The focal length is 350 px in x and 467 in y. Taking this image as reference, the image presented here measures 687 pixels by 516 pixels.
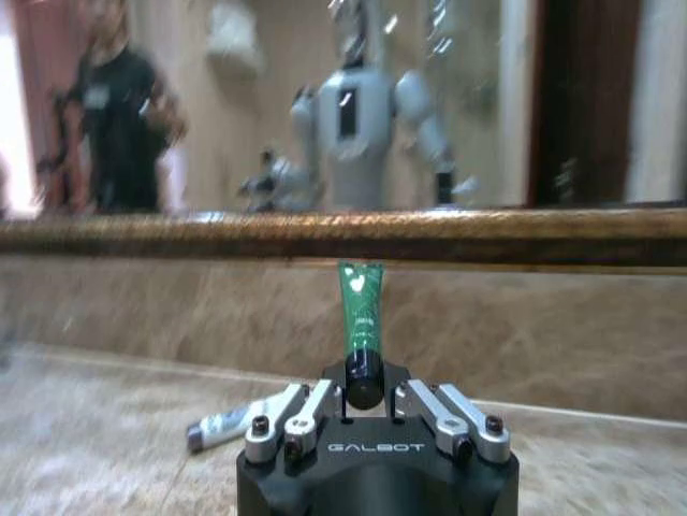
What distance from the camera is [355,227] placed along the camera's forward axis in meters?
0.413

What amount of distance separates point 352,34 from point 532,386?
104.0cm

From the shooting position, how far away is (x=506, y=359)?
1.262 feet

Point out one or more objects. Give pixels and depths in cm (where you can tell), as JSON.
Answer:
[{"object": "white tube", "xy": [220, 430], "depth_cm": 36.3}, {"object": "green tube", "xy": [360, 307]}]

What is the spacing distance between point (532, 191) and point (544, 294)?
3.538ft

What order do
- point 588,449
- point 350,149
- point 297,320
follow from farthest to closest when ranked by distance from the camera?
point 350,149, point 297,320, point 588,449

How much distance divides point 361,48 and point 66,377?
1076 mm

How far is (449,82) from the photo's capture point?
2.281 metres

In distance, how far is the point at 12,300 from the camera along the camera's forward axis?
1.961 ft

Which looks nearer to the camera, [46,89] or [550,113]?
[550,113]

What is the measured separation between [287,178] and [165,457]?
39.37 inches

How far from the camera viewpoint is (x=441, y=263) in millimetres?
395

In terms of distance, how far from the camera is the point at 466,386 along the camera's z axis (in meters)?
0.398

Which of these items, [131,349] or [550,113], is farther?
[550,113]

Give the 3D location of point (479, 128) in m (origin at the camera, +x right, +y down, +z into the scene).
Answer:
(0.863, -0.671, 2.264)

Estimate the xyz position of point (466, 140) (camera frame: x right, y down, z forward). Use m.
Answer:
(0.787, -0.619, 2.288)

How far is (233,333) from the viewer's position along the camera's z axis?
47.8 centimetres

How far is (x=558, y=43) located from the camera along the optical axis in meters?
1.232
